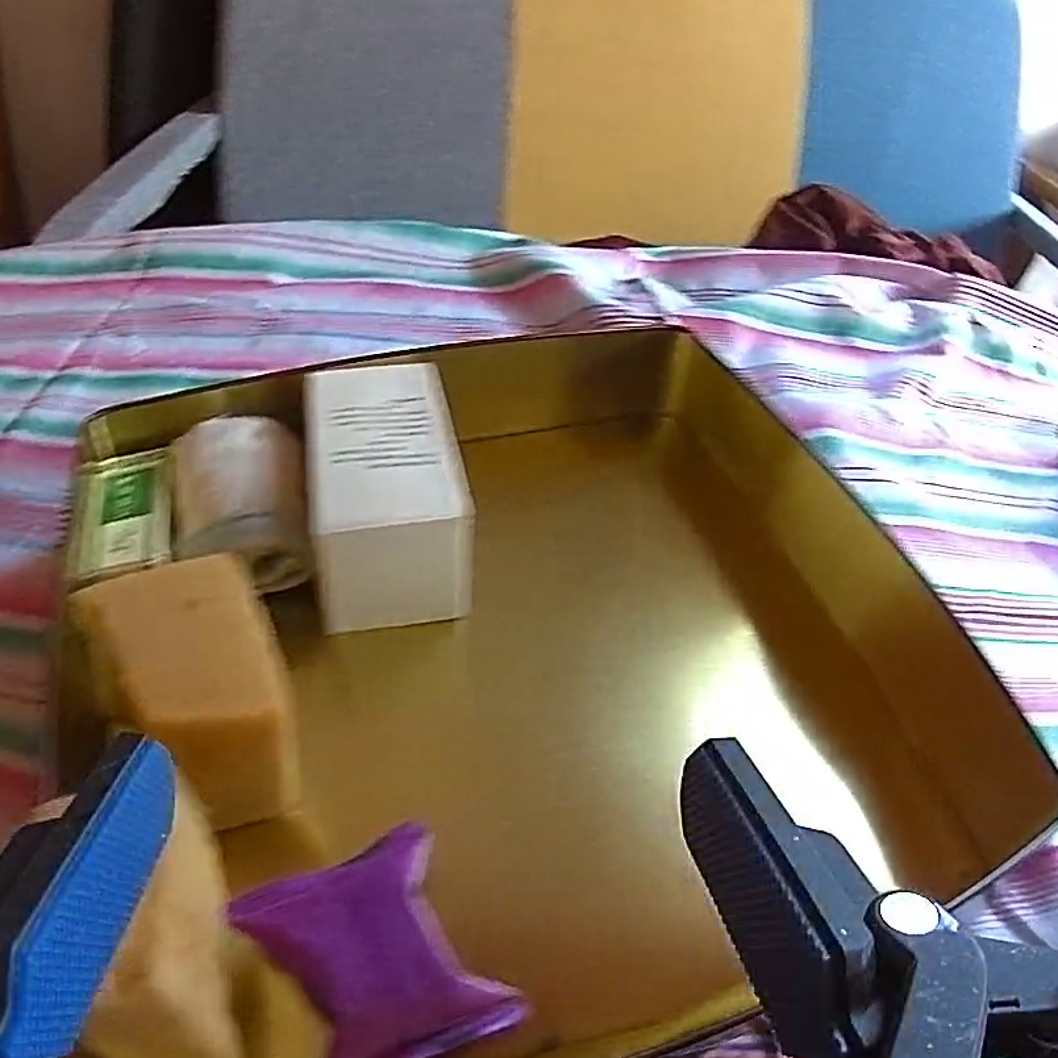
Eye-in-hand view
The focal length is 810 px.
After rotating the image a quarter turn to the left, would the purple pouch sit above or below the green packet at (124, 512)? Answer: Above
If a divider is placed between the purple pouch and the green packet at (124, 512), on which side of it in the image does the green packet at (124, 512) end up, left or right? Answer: Left
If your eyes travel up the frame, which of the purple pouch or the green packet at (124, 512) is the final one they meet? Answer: The green packet
